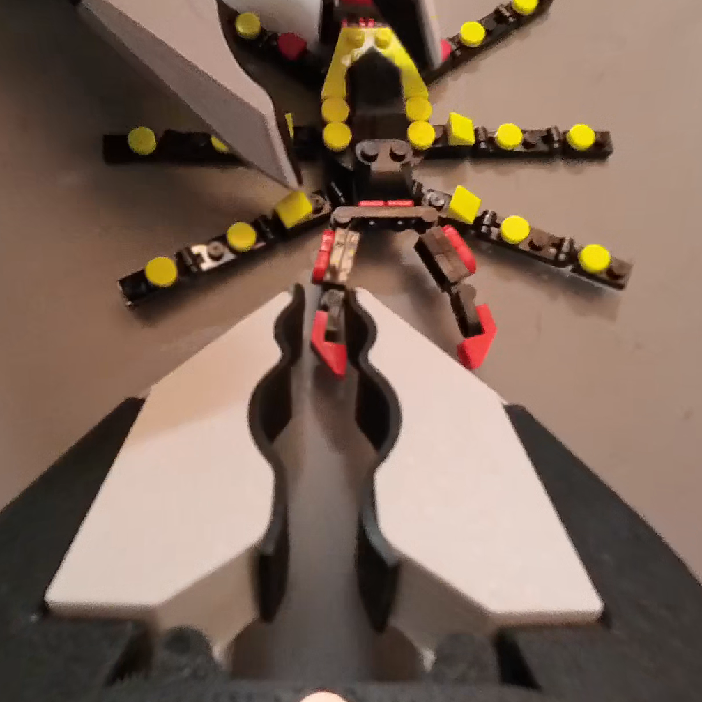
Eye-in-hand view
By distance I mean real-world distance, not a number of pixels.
Can you estimate how far the spot at pixel column 394, row 601 is from the spot at pixel column 271, row 436?
Answer: Around 4.2 cm
What's the 3D distance the spot at pixel column 514, row 598 to the spot at pixel column 621, row 631?
Answer: Around 1.1 cm
how far between the spot at pixel column 285, row 28 and the spot at pixel column 95, row 57
Answer: Around 6.2 cm
